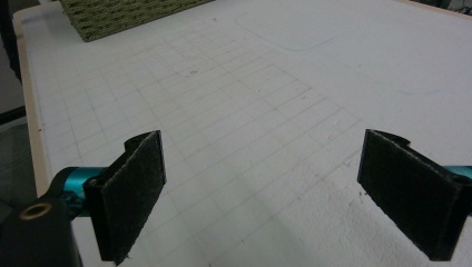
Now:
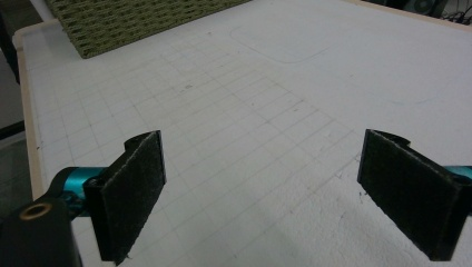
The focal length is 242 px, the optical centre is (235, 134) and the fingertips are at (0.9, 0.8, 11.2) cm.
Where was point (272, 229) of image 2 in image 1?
[278, 217]
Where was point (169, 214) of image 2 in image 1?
[175, 197]
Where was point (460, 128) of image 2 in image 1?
[470, 119]
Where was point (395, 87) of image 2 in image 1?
[404, 77]
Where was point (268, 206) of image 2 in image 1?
[276, 192]
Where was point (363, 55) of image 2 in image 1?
[372, 44]
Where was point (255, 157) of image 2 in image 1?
[262, 143]
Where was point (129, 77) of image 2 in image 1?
[132, 61]
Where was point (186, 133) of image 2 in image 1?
[191, 118]
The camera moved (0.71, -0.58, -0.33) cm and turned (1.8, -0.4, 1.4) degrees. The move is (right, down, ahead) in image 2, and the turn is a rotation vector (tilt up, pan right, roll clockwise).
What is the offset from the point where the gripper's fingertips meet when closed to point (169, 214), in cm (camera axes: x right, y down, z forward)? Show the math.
Same point in image 1: (175, 197)
Lens distortion: small
With the camera's turn undone = (175, 197) rotated by (-1.8, 0.4, -1.4) degrees = (178, 207)
Parallax in x = 178 - 169 = 9 px, too small to triangulate
Depth by eye ~ 17.5 cm
Right of the camera = (x - centre x) * depth / focal length = (169 - 235) * 17.5 / 242 = -4.8 cm
Down from the camera = (y - centre y) * depth / focal length = (214 - 134) * 17.5 / 242 = 5.8 cm
Offset = (right, down, depth) - fingertips = (-4.8, 5.8, 17.5) - (0.9, 0.8, 11.2) = (-5.7, 5.0, 6.3) cm
Between the fingers? no
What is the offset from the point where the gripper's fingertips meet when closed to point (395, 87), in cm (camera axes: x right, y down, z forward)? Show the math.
Same point in image 1: (404, 77)
Lens distortion: small
With the camera's turn undone = (404, 77) rotated by (-1.8, 0.4, -1.4) degrees = (404, 81)
Parallax in x = 404 - 395 = 9 px, too small to triangulate
Depth by eye ~ 24.8 cm
Right of the camera ~ 16.6 cm
Down from the camera ~ -4.8 cm
Offset = (right, down, depth) - fingertips = (16.6, -4.8, 24.8) - (0.9, 0.8, 11.2) = (15.7, -5.6, 13.6) cm
Between the fingers? no
